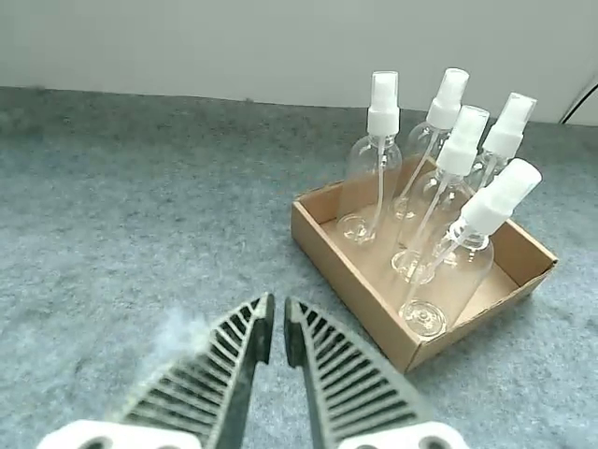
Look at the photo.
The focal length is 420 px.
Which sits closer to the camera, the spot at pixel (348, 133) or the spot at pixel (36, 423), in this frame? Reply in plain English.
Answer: The nearer one is the spot at pixel (36, 423).
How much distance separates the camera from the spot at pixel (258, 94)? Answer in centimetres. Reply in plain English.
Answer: That's 52.2cm.
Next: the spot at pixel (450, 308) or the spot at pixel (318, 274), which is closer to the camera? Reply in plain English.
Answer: The spot at pixel (450, 308), by the look of it.
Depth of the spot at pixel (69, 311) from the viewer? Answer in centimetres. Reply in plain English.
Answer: Roughly 30.0cm.
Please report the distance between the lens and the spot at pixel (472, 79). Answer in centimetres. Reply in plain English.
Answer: Depth: 52.0cm.
